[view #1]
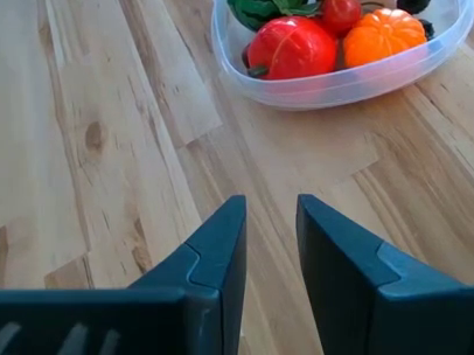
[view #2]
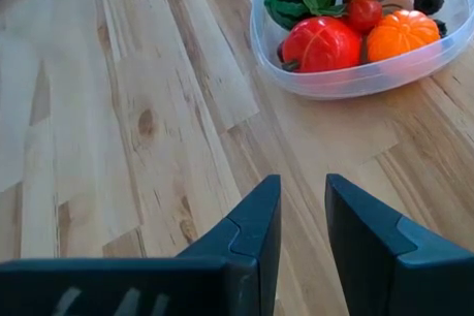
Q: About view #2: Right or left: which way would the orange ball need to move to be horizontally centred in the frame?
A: Left.
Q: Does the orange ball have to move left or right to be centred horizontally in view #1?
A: Left.
